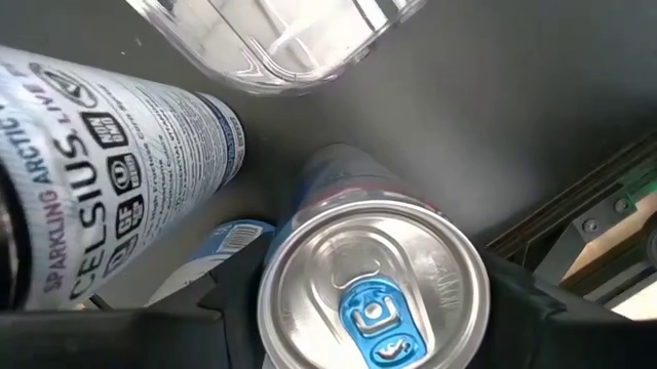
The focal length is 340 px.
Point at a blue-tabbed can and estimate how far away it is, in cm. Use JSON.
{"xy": [372, 292], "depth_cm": 7.4}
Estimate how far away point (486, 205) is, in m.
0.218
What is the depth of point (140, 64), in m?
0.189
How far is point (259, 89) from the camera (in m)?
0.195
